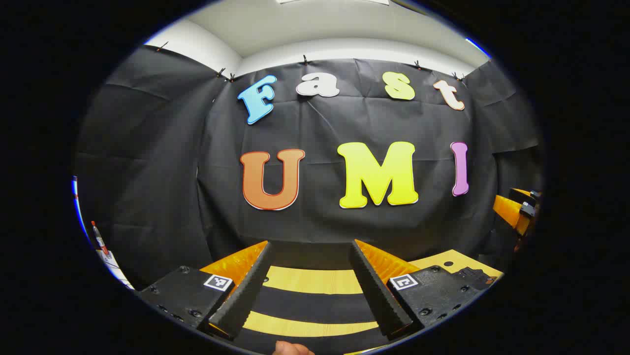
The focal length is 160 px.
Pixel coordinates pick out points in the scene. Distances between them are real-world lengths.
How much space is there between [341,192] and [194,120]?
2.560 ft

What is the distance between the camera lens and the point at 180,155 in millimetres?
511

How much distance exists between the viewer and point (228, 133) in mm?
626

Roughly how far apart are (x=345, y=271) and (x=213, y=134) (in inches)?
35.80

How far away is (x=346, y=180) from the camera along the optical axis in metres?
0.543

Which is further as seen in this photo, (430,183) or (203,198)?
(203,198)

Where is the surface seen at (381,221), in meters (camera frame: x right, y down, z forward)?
(0.247, 0.172, 0.516)

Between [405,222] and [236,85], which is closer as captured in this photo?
[405,222]

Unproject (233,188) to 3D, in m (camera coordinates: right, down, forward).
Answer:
(-0.339, 0.042, 0.600)

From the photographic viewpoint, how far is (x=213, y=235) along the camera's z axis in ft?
1.972

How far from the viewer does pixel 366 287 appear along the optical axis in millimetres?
79

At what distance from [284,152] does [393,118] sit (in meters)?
0.463

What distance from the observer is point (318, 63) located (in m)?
0.605

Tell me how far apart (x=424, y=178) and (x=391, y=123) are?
27.2 centimetres

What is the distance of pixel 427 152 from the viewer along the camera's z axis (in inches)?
19.45

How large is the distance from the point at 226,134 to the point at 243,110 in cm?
15.9

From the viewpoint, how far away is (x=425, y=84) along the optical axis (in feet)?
1.625

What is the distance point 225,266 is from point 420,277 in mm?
127

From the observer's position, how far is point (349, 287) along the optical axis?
41.7 cm

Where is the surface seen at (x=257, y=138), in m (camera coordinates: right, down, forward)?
(-0.236, -0.198, 0.613)

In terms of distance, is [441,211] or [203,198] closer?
[441,211]
